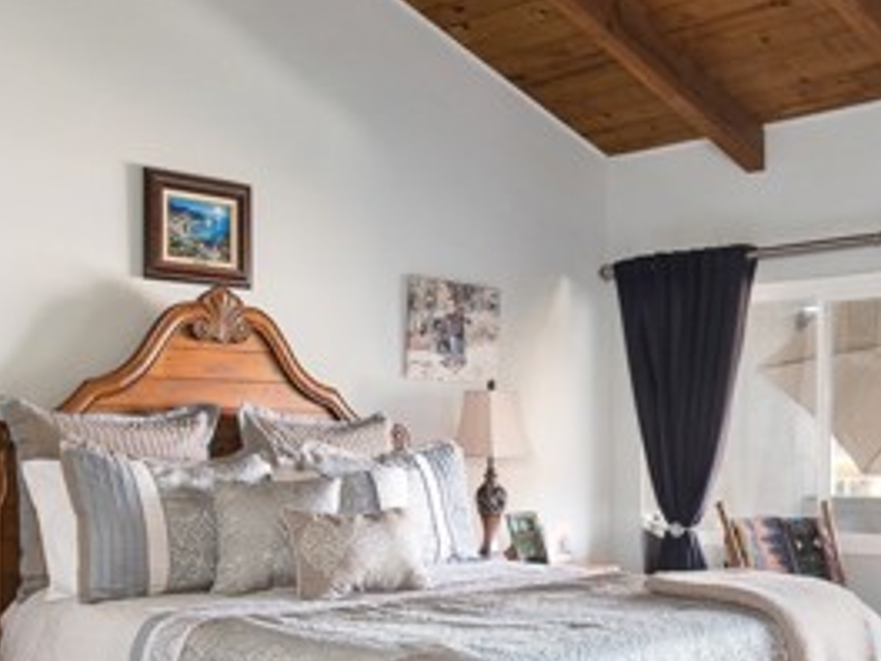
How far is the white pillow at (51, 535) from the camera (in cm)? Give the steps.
Endpoints: (36, 458), (73, 598)
Real span ≈ 37.7 cm
Span in the image = √((73 - 36)² + (598 - 458)²) = 145 px
Focal length ≈ 1220 px
Depth = focal length · real span / span in the image = 1220 · 37.7 / 145 = 317.2 cm
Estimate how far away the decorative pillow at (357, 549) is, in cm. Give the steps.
Endpoints: (292, 557), (420, 546)
Real span ≈ 33.1 cm
Span in the image = √((420 - 292)² + (557 - 546)²) = 128 px
Depth = focal length · real span / span in the image = 1220 · 33.1 / 128 = 315.5 cm
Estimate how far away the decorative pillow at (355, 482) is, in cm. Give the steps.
Endpoints: (298, 464), (408, 482)
Real span ≈ 32.5 cm
Span in the image = √((408 - 298)² + (482 - 464)²) = 111 px
Depth = focal length · real span / span in the image = 1220 · 32.5 / 111 = 357.2 cm
